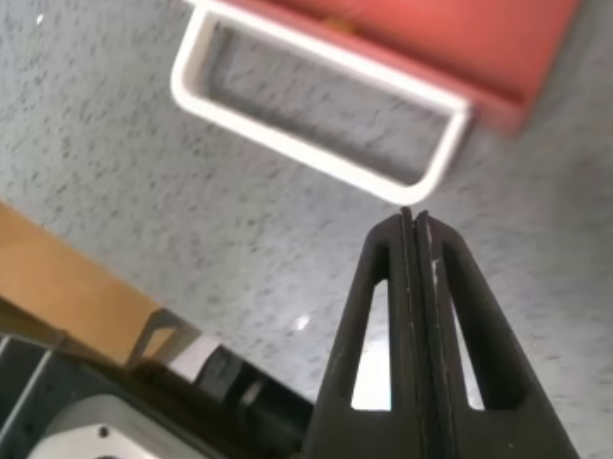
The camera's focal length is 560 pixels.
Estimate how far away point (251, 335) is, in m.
0.32
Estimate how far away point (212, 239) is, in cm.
32.2
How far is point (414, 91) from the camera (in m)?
0.27
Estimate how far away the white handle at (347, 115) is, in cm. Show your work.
True size ~ 15.8 cm
Opposite edges: (181, 47), (449, 158)
Size in pixels = sqrt((449 - 181)**2 + (158 - 47)**2) = 290 px
Depth = focal length * true size / size in pixels = 560 * 15.8 / 290 = 30.5 cm
